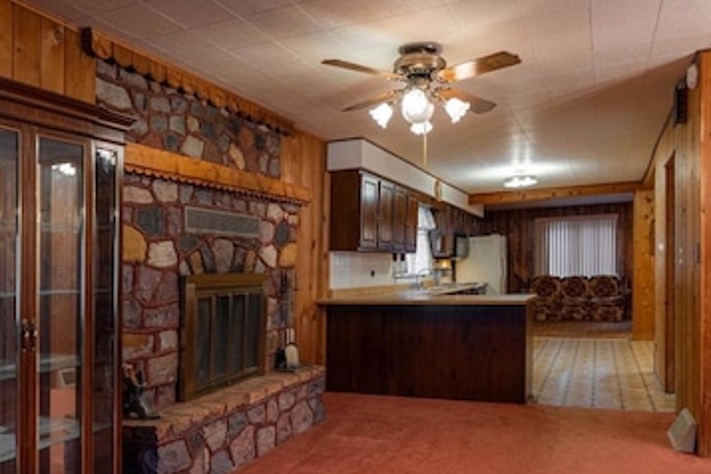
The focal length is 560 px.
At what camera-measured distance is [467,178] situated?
806cm

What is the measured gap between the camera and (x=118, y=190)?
8.50 ft

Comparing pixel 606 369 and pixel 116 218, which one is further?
pixel 606 369

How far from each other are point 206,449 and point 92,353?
0.95 metres

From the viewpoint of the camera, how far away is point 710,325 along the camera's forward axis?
330cm

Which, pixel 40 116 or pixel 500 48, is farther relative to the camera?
pixel 500 48

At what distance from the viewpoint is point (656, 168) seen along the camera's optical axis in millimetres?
6223

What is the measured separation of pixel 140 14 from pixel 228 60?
68cm

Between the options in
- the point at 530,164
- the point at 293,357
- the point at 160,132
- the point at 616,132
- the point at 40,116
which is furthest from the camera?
the point at 530,164

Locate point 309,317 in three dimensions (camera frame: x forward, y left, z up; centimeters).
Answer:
(520, 42, -77)

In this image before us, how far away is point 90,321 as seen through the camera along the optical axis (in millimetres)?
2418

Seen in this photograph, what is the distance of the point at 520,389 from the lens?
4678 mm

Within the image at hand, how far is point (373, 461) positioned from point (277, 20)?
2.52 meters

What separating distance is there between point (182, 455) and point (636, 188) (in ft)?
24.9

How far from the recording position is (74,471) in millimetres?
2369

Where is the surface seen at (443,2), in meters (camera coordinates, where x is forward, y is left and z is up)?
(2.74, -0.42, 1.09)

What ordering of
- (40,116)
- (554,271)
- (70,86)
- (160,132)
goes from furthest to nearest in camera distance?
1. (554,271)
2. (160,132)
3. (70,86)
4. (40,116)

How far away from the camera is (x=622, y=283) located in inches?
434

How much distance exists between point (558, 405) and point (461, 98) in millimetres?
2821

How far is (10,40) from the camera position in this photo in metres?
2.66

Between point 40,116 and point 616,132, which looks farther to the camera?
point 616,132

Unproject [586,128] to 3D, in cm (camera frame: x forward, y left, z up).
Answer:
(521, -213, 98)

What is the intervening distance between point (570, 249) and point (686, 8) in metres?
9.12
